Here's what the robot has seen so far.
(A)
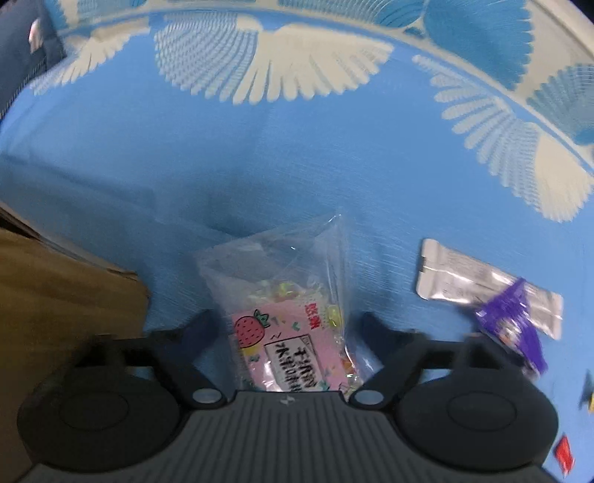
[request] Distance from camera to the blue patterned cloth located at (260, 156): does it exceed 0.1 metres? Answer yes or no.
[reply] yes
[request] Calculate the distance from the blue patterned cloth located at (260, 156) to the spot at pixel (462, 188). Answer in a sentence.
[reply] The 3D distance between the blue patterned cloth located at (260, 156) and the spot at pixel (462, 188) comes to 0.146 metres.
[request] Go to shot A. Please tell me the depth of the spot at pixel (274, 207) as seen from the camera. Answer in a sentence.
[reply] The distance between the lens and the spot at pixel (274, 207) is 0.165 metres.
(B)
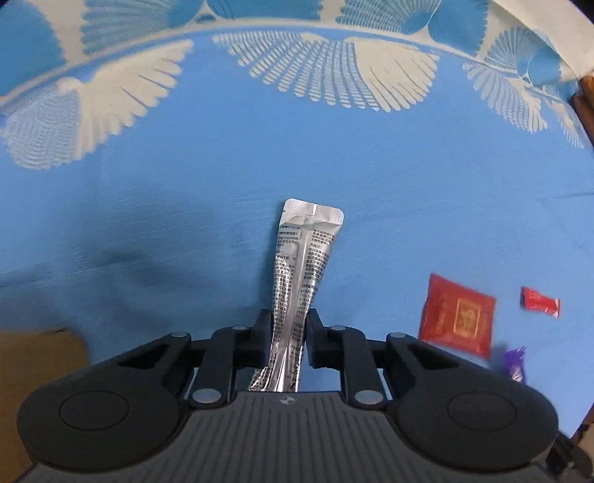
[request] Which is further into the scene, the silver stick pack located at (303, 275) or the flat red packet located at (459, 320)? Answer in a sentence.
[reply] When the silver stick pack located at (303, 275) and the flat red packet located at (459, 320) are compared by camera distance, the farther is the flat red packet.
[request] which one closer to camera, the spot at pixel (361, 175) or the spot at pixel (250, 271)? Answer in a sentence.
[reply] Between the spot at pixel (361, 175) and the spot at pixel (250, 271), the one that comes first in depth is the spot at pixel (250, 271).
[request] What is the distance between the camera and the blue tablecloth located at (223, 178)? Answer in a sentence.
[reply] Relative to the camera, the blue tablecloth located at (223, 178) sits at a depth of 0.199 metres.
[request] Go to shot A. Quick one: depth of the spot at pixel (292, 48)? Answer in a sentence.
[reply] The depth of the spot at pixel (292, 48) is 0.201 metres.
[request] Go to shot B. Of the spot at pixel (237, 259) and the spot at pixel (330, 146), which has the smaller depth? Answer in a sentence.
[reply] Looking at the spot at pixel (237, 259) and the spot at pixel (330, 146), the camera sits closer to the spot at pixel (237, 259).
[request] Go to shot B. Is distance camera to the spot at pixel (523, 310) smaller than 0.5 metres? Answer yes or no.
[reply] yes
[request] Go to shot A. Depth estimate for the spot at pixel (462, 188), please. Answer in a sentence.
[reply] Looking through the camera, the spot at pixel (462, 188) is about 0.169 metres away.
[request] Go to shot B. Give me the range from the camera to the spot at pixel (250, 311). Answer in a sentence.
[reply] The spot at pixel (250, 311) sits 0.177 metres from the camera.
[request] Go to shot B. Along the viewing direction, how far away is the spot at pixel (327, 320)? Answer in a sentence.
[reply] The spot at pixel (327, 320) is at a depth of 0.182 metres.
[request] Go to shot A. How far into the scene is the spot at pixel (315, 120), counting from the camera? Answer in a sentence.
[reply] The photo places the spot at pixel (315, 120) at a depth of 0.181 metres.
